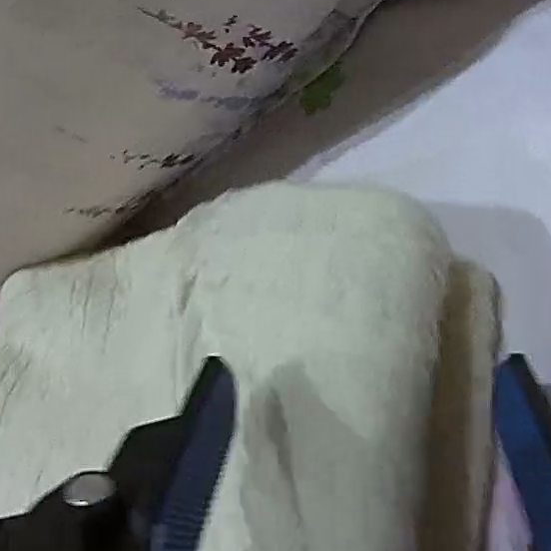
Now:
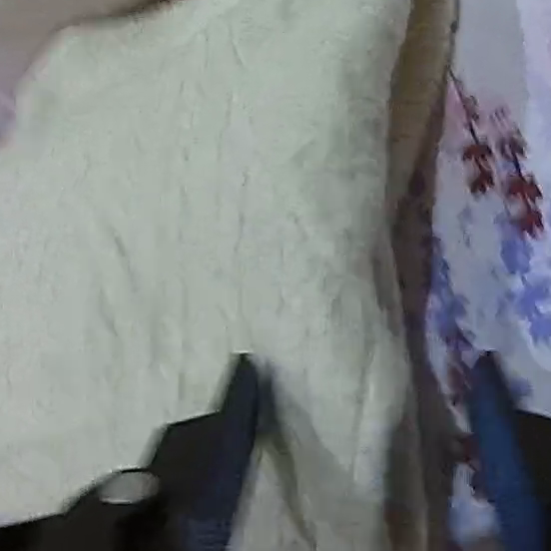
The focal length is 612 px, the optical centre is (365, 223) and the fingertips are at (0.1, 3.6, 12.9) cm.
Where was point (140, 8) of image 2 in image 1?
[101, 246]
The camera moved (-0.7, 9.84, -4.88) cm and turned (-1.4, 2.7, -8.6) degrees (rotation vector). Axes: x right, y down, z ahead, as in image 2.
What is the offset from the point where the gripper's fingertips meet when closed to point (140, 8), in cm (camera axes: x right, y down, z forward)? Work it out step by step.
In image 1: (101, 246)
Lens distortion: too large to triangulate
Depth by eye ~ 30.1 cm
Right of the camera ~ -12.2 cm
Down from the camera ~ -11.7 cm
From the fingertips = (right, down, depth) - fingertips = (-12.2, -11.7, 30.1) - (0.1, 3.6, 12.9) = (-12.3, -15.3, 17.2) cm
If I closed now, would that point be between the fingertips? no
